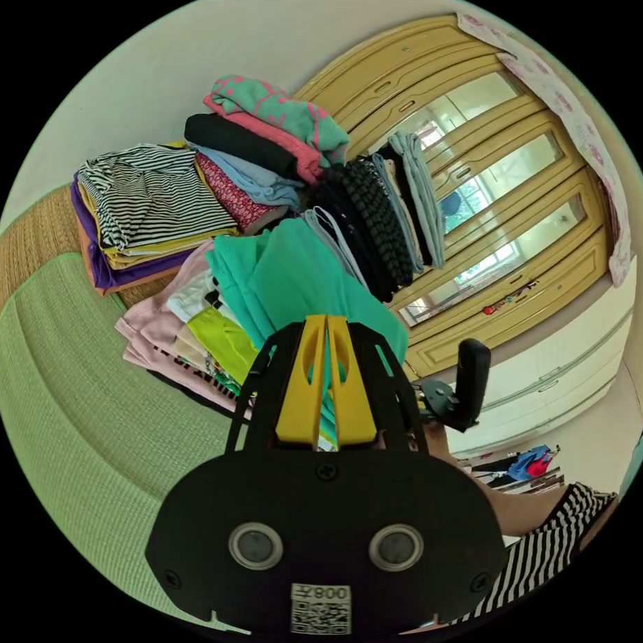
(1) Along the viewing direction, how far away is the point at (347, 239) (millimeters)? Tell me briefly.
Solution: Somewhere near 471 mm.
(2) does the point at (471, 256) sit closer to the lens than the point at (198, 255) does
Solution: nope
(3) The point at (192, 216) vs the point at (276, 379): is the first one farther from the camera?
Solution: yep
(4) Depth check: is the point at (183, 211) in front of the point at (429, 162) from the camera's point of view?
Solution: yep
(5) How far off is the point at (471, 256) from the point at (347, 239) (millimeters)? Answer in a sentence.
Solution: That's roughly 727 mm.
